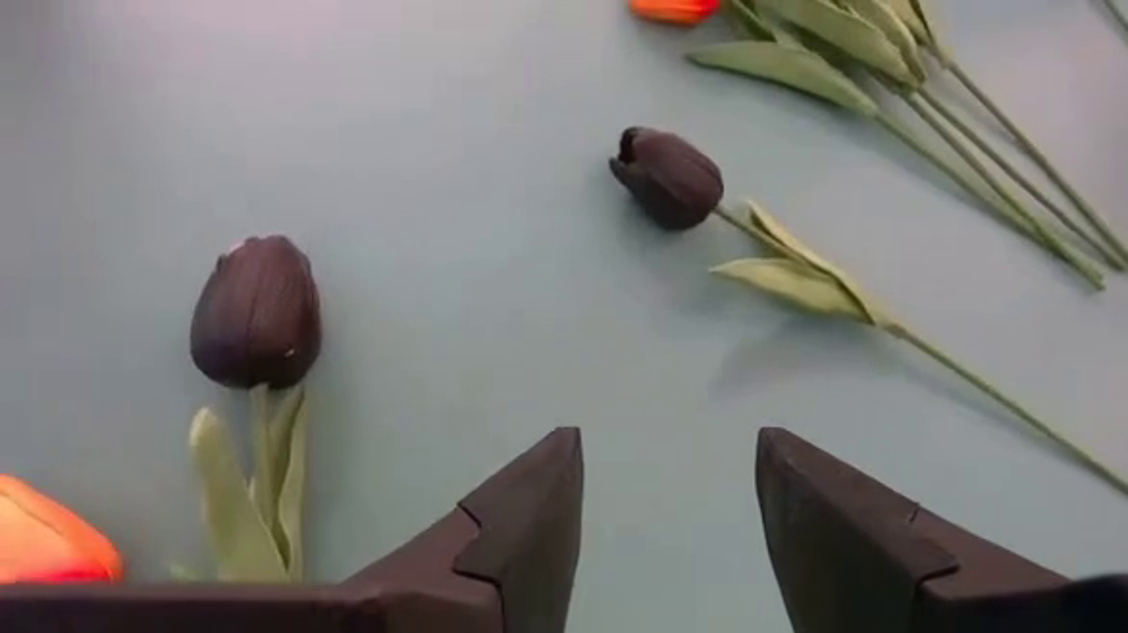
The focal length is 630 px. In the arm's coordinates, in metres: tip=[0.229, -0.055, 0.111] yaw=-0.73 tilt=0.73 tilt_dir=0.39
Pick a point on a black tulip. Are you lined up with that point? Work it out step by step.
Black tulip: pixel (258, 314)
Going straight down, the gripper lands at: (524, 499)
Offset right in the picture ≈ -0.087 m
Offset up in the picture ≈ 0.049 m
Picture right, in the arm's axes = (cos(yaw), sin(yaw)) = (cos(-0.73), sin(-0.73)) = (0.745, -0.667)
Picture up, in the arm's axes = (-sin(yaw), cos(yaw)) = (0.667, 0.745)
Move = offset right × picture right + offset up × picture up = -0.087 × (0.745, -0.667) + 0.049 × (0.667, 0.745) = (-0.032, 0.095) m
New position = tip + move = (0.229, -0.055) + (-0.032, 0.095) = (0.197, 0.040) m
Length of the move = √((-0.032)² + 0.095²) = 0.100 m
Lined up (within 0.02 m)? 0.100 ≥ 0.02, so no
